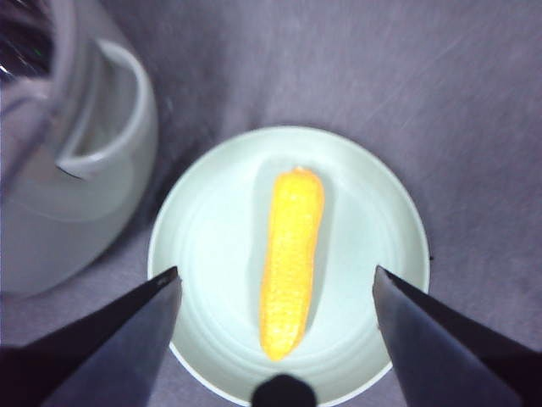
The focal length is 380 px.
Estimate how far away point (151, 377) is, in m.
0.107
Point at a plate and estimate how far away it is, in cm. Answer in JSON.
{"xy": [209, 232], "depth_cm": 30.3}
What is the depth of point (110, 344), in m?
0.084
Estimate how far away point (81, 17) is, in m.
0.204
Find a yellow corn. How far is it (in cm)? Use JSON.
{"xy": [298, 191], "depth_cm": 26.9}
